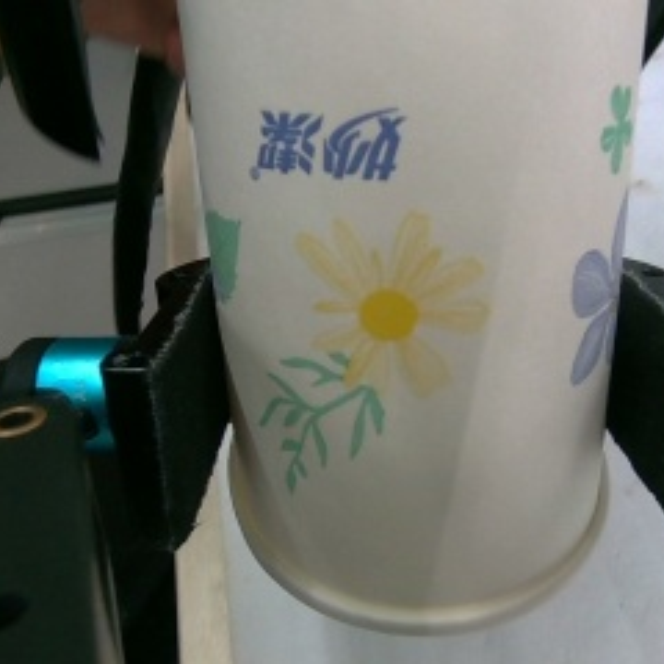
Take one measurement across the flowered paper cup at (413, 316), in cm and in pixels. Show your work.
Actual size ~ 5.4 cm
Edges: (222, 316), (612, 316)
Size in pixels = 612 - 222 = 390 px
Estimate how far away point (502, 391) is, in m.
0.077
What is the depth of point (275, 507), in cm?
9.1
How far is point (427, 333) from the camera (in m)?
0.073
